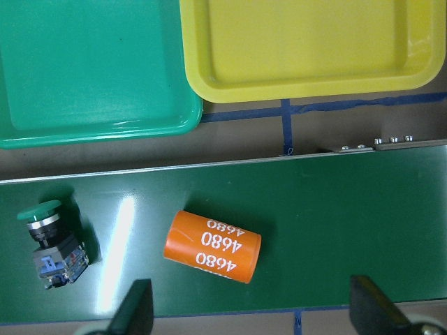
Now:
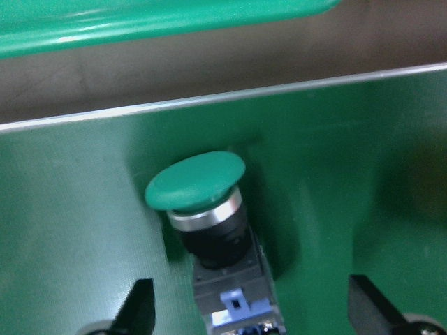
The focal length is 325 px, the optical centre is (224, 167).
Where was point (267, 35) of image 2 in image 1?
[168, 139]
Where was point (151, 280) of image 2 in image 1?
on the gripper
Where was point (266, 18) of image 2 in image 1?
[158, 134]
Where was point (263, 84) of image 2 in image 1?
[166, 162]
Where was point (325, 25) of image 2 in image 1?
[197, 135]
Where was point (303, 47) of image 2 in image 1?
[186, 145]
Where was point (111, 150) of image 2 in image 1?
[77, 190]
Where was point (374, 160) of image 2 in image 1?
[189, 202]
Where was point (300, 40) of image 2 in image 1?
[184, 142]
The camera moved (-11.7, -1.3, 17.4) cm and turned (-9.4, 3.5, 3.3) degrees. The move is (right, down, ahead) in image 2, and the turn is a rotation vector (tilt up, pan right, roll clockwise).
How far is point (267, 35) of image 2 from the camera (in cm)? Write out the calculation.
In image 1: (168, 139)
Lens distortion: small
With the camera's turn undone = (168, 139) rotated by (9.4, -3.5, -3.3) degrees = (142, 87)
Parallax in x = 142 - 267 = -125 px
Pixels from centre = 142 - 224 = -82 px
Depth = (focal length * move right - pixels from centre * move ahead) / parallax = (325 * (-11.7) - (-82) * 17.4) / (-125) = (-3802.5 - (-1426.8)) / (-125) = -2375.7 / (-125) = 19.0 cm
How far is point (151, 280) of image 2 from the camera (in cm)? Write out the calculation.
In image 1: it moves with the camera, so can't triangulate
Depth ≈ 14.2 cm
